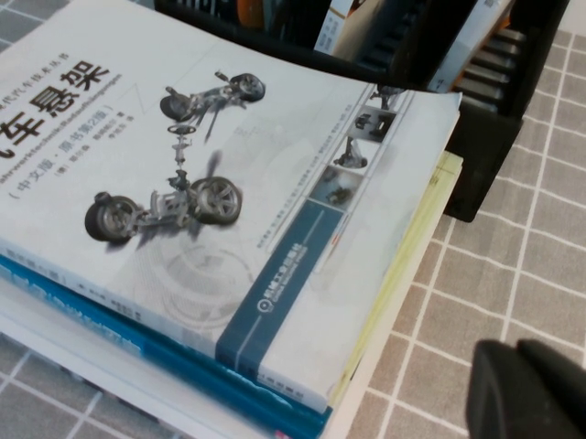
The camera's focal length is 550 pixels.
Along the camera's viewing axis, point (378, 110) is 31.9 cm out.
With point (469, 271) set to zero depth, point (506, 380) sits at -26.5 cm.
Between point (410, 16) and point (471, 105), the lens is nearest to point (471, 105).
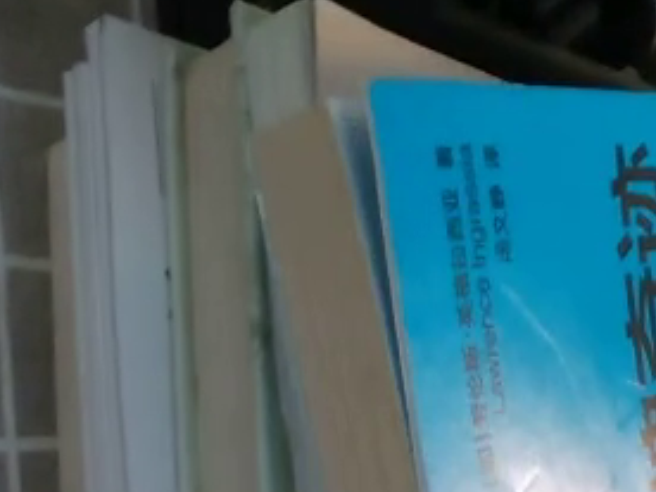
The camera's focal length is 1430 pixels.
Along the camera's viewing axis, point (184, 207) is 30.6 cm out.
